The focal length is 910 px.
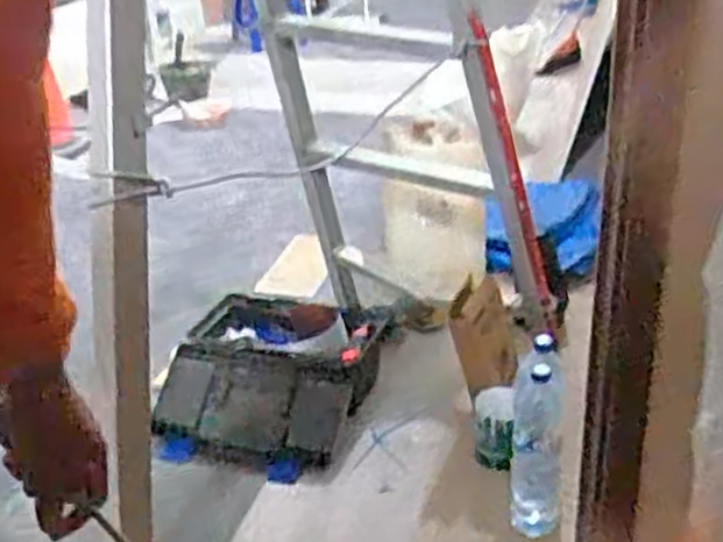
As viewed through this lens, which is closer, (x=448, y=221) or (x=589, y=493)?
(x=589, y=493)

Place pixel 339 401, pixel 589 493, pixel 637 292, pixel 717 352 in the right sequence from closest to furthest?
1. pixel 717 352
2. pixel 637 292
3. pixel 589 493
4. pixel 339 401

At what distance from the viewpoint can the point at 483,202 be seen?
83.67 inches

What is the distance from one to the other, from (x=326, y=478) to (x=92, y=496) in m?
1.058

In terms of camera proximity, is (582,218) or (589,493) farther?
(582,218)

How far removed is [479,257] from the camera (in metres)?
2.086

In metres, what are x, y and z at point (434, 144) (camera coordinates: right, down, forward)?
(0.178, -0.306, 2.189)

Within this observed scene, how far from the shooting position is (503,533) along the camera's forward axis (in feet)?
5.169

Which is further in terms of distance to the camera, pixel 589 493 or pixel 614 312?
pixel 589 493

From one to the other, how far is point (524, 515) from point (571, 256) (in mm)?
1164

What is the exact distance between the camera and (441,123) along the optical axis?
2.211 meters

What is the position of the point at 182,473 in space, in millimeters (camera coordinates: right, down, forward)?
(-347, 393, 1772)

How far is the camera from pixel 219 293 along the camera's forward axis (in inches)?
112.02

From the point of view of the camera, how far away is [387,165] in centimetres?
218.1

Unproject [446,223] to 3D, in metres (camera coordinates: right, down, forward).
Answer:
(0.197, -0.109, 2.097)

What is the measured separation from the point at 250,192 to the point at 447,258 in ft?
2.816

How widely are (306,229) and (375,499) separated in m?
1.076

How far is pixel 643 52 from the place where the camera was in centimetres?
90.1

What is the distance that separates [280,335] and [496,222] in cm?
58.2

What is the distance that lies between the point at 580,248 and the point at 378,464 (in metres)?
1.084

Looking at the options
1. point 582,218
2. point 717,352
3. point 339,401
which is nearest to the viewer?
point 717,352

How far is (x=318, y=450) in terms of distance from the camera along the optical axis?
178.6 centimetres

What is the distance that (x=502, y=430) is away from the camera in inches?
66.87
